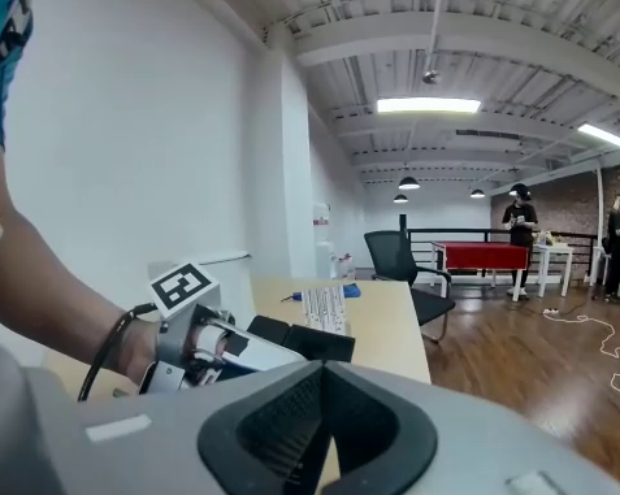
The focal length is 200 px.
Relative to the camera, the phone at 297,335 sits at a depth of 21 cm.
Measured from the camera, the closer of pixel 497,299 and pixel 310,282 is pixel 310,282.
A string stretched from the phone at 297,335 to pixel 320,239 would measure 203 cm.
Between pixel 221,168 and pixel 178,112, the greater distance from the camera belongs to pixel 221,168.
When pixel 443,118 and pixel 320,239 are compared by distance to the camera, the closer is pixel 320,239.
